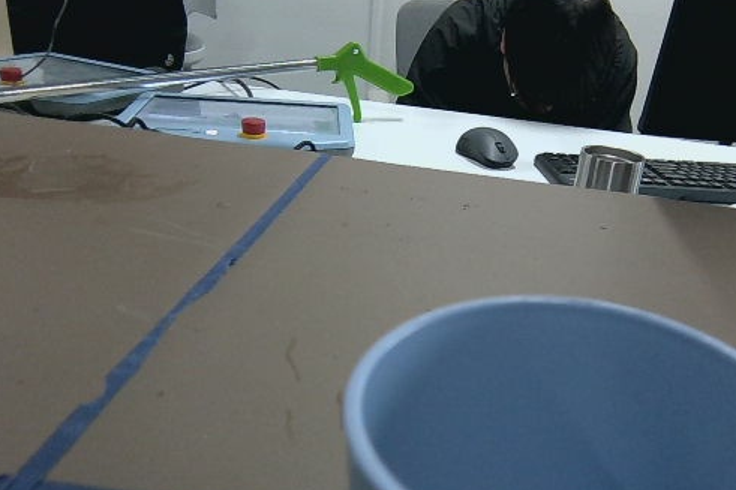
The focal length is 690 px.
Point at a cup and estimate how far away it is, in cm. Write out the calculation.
Position in the image: (604, 168)
Edges: (577, 164), (640, 173)
Size in the image = √((640 - 577)² + (173 - 164)²) = 64 px
True size ≈ 5.6 cm
Depth = focal length × true size / size in the image = 690 × 5.6 / 64 = 60.4 cm
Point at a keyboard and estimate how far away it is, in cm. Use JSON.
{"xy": [727, 183], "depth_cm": 94.5}
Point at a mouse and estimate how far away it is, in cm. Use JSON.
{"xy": [484, 146], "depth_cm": 97.5}
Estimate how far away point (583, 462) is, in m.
0.16
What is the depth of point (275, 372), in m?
0.30
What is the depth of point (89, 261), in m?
0.37
